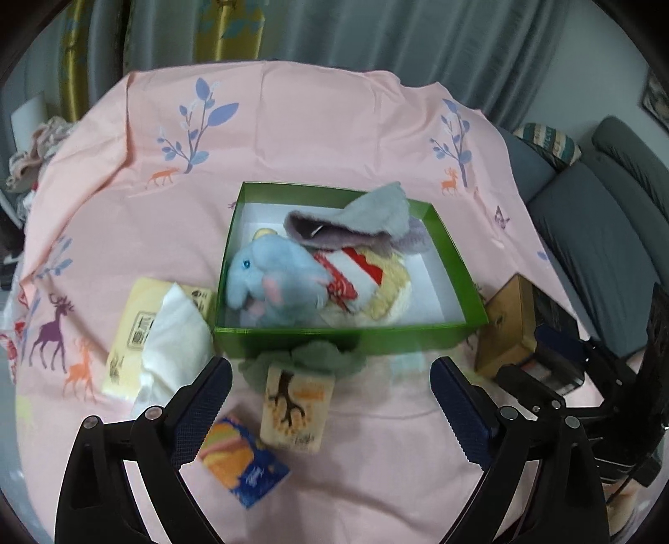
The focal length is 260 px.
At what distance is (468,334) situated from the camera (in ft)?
0.837

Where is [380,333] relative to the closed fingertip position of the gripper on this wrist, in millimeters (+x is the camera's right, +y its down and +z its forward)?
(41, 5, 81)

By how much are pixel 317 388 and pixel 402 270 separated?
0.510 feet

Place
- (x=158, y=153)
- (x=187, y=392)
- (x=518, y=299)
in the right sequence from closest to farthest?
(x=187, y=392) < (x=518, y=299) < (x=158, y=153)

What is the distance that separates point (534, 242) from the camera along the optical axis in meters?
0.528

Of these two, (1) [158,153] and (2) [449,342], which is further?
(1) [158,153]

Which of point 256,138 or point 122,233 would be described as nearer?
point 122,233

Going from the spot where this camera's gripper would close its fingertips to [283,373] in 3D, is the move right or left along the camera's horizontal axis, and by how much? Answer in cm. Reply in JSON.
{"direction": "left", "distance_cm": 3.7}

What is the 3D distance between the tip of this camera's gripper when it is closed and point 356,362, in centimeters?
9.2

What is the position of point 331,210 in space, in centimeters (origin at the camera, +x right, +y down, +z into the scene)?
(-0.1, -10.3, 34.3)

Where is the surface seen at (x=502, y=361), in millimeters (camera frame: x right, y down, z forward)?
(196, 87, 240)

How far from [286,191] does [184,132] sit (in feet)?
0.947

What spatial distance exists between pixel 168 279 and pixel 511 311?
416 millimetres

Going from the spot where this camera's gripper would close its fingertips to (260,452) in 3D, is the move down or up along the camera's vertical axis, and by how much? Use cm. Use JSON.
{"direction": "down", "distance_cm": 9.7}

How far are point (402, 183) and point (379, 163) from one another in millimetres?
67

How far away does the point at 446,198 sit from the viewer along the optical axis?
505 millimetres

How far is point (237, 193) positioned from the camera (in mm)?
372

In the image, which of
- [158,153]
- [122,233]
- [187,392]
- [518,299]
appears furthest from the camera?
[158,153]

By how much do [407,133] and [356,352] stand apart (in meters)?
0.497

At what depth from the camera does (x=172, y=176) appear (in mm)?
349

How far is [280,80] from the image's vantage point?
37.5 cm

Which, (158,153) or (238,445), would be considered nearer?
(238,445)

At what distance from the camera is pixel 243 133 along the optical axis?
403mm

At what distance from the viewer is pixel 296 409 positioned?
18.5 cm

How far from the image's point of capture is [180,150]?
39.0cm

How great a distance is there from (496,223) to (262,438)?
2.042ft

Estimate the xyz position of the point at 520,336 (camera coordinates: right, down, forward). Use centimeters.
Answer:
(20.1, 5.3, 21.9)
